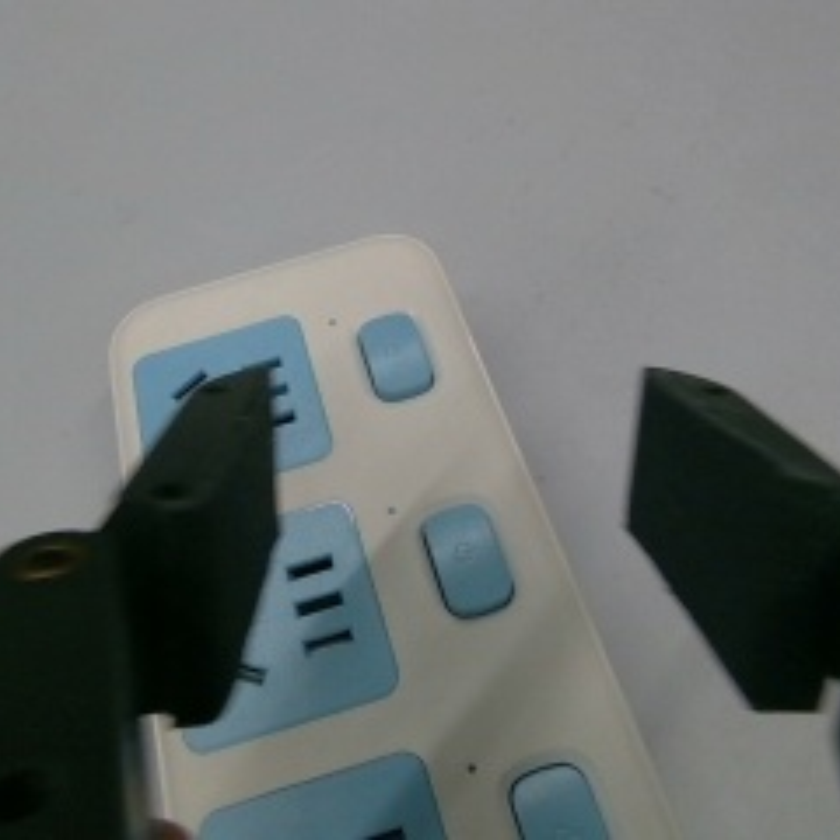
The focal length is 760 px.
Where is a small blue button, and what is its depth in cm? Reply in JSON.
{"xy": [470, 568], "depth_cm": 12.5}
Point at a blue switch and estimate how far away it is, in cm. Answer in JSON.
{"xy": [554, 803], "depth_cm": 10.6}
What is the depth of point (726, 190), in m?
0.198
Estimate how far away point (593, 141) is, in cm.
21.0
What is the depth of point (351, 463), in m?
0.136
